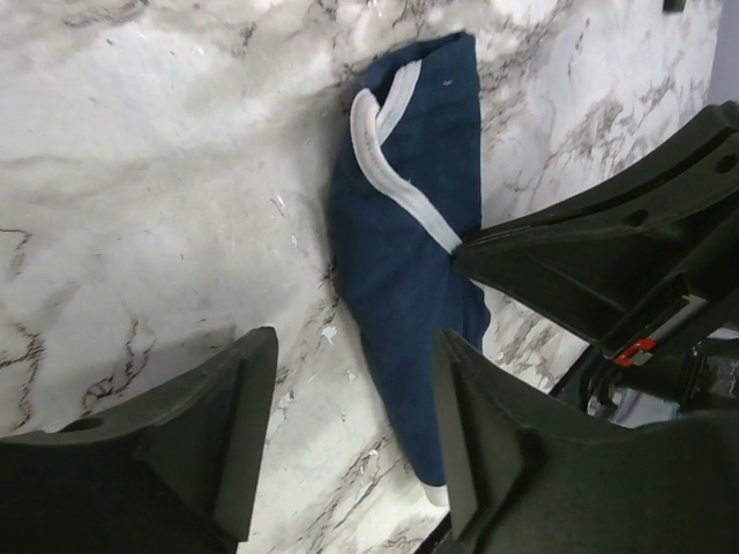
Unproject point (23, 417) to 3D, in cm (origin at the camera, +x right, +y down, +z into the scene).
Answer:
(-9.1, 3.5, 11.7)

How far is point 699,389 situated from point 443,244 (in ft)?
1.195

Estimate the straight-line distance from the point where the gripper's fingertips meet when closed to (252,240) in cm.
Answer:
4.8

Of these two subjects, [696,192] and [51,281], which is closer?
[51,281]

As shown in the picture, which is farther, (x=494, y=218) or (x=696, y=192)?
(x=494, y=218)

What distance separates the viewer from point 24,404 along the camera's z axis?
11.6 centimetres

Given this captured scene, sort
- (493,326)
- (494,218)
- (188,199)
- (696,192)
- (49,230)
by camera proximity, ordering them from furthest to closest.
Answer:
1. (493,326)
2. (494,218)
3. (696,192)
4. (188,199)
5. (49,230)

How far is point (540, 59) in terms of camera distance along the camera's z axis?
25.9cm

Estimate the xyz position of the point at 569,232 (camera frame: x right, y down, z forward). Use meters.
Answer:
(0.083, -0.021, 0.191)

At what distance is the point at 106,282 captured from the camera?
0.406 feet

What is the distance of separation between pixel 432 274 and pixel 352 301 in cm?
4.2

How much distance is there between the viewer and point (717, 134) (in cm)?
16.7

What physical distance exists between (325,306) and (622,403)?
19.82 inches

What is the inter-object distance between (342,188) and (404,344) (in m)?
0.074

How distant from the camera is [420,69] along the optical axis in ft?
0.547

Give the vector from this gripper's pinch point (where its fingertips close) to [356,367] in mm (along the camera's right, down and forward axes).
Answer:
(-1, 19, 55)

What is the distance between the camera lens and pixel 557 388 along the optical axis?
15.81 inches

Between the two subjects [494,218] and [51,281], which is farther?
[494,218]

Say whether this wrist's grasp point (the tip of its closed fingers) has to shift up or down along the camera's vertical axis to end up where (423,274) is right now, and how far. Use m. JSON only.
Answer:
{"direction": "up", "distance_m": 0.023}

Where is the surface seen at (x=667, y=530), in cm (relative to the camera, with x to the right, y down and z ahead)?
(2.4, 2.0, 3.7)

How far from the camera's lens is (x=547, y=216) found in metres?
0.203

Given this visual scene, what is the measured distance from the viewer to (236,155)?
14.2cm

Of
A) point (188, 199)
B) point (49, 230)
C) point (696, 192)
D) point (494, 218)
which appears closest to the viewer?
point (49, 230)

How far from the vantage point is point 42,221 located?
11.1cm

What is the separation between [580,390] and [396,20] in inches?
14.96

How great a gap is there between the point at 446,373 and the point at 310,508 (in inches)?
4.87

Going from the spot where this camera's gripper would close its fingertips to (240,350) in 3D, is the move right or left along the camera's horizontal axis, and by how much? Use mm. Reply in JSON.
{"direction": "left", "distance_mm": 28}
